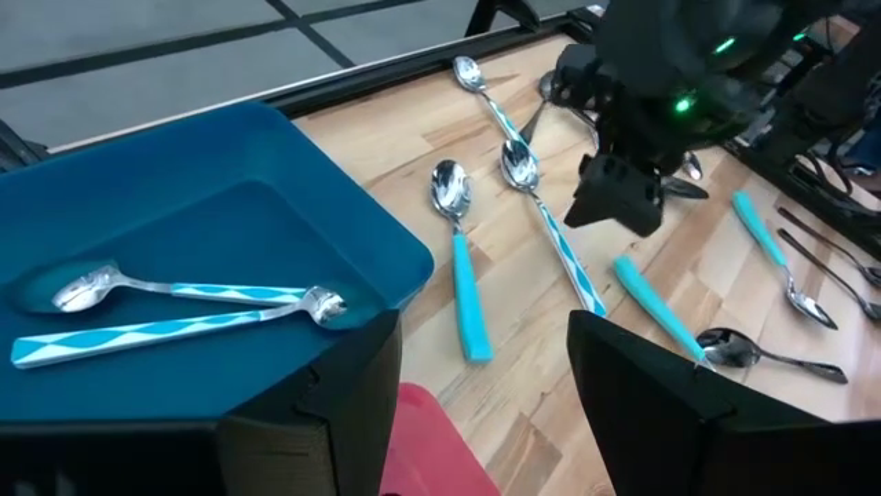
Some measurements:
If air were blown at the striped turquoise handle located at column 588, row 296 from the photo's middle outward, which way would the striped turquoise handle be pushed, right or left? right
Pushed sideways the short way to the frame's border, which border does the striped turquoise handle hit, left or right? right
